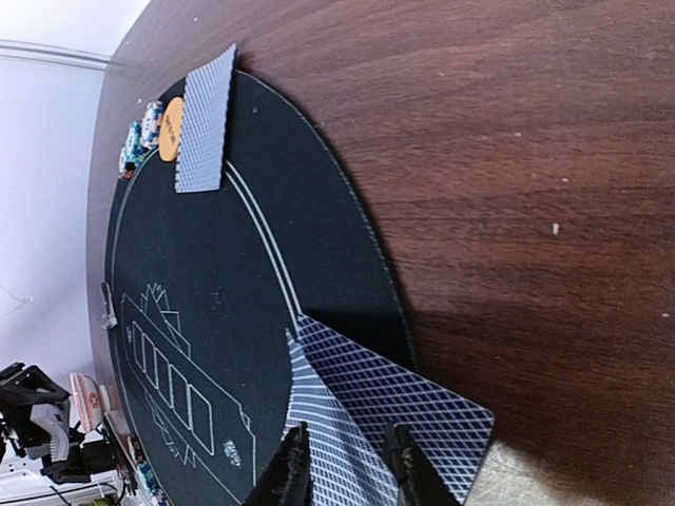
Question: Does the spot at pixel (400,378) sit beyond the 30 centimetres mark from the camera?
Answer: nope

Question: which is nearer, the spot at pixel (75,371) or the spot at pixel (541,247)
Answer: spot at pixel (541,247)

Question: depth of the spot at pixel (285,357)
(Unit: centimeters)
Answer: 15.1

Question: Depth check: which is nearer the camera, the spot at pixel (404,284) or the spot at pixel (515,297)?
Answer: spot at pixel (515,297)

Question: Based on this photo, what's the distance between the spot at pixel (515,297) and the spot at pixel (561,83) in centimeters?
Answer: 6.1

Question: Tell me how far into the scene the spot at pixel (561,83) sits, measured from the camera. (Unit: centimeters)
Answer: 7.8

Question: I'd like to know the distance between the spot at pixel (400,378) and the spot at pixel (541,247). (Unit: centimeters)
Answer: 5.9

